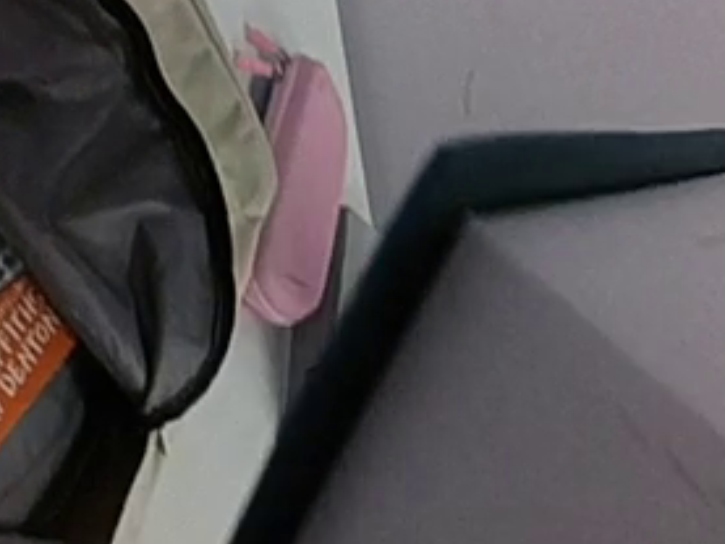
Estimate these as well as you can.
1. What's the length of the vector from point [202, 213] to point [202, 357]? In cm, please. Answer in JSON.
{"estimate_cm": 7.6}
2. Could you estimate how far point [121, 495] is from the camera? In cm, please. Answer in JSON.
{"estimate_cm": 42.1}
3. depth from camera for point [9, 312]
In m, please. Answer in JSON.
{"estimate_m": 0.381}
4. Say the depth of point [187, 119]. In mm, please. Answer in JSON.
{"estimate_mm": 463}
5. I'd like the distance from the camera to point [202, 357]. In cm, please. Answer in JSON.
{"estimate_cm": 44.2}
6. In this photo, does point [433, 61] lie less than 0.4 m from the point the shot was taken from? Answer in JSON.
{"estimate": false}
